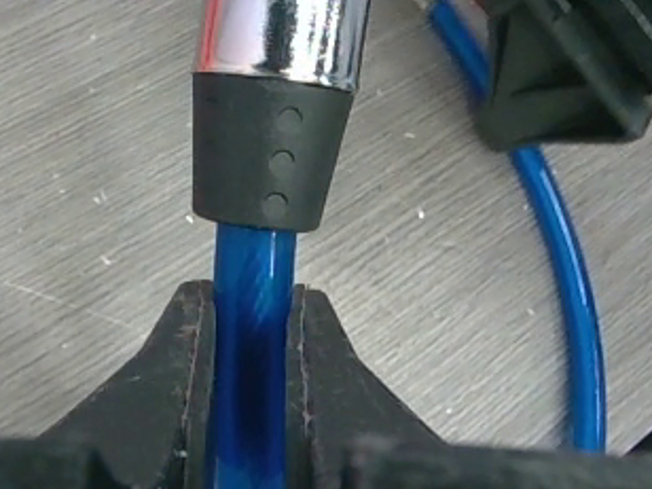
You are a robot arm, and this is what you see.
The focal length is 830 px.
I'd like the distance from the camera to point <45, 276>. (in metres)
0.28 m
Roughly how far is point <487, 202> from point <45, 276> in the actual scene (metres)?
0.18 m
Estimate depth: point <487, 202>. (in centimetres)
35 cm
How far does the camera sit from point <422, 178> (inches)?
14 in
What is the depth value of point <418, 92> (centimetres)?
35 cm
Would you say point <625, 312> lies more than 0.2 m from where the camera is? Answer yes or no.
yes
